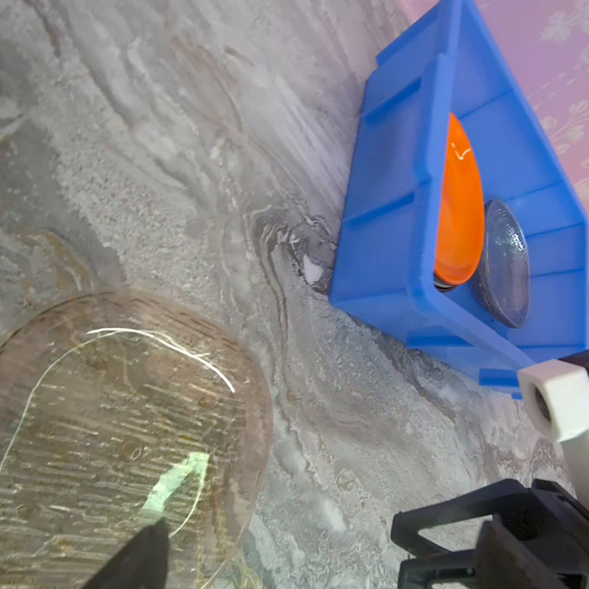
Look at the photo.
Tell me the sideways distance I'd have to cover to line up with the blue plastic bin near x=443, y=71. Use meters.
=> right 0.087
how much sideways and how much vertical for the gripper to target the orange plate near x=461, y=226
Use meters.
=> right 0.145 / up 0.004
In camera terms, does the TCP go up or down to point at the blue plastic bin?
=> up
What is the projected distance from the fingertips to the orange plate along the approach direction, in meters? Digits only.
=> 0.318
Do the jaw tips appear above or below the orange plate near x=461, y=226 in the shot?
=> below
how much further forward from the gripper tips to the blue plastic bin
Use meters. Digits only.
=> 0.242
